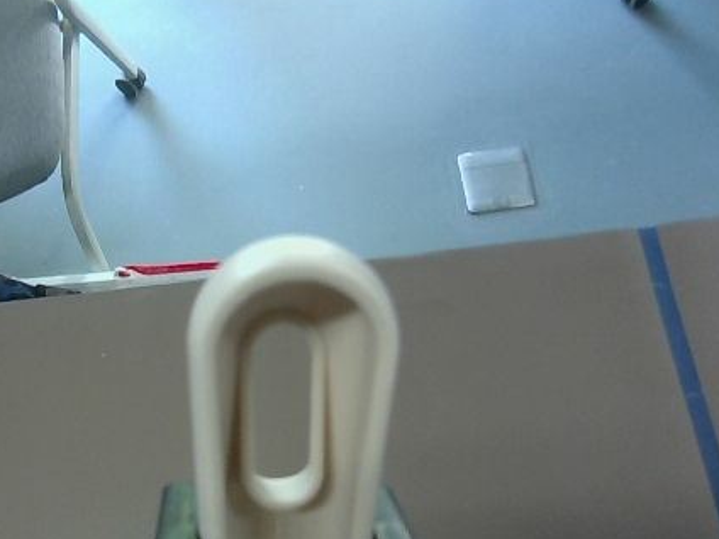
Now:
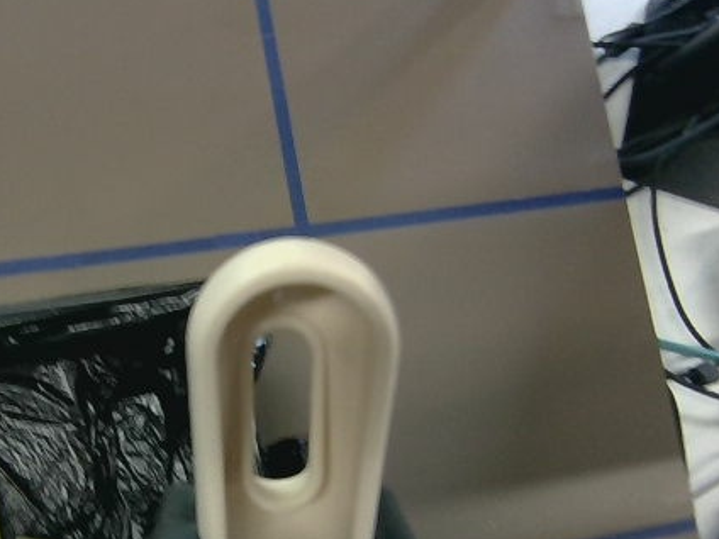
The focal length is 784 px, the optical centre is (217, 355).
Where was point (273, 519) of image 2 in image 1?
moved
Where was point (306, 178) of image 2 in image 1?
out of view
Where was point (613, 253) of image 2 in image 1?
out of view
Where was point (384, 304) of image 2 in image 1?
moved
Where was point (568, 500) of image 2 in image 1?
out of view
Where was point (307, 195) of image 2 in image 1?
out of view
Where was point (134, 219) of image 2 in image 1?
out of view
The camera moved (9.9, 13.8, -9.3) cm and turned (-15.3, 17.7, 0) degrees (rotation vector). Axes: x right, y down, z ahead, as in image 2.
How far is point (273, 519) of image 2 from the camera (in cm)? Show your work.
In image 1: it moved, so can't triangulate
Depth by eye ~ 14.1 cm
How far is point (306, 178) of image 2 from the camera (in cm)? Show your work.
In image 1: out of view, so can't triangulate
Depth by eye ~ 53.0 cm
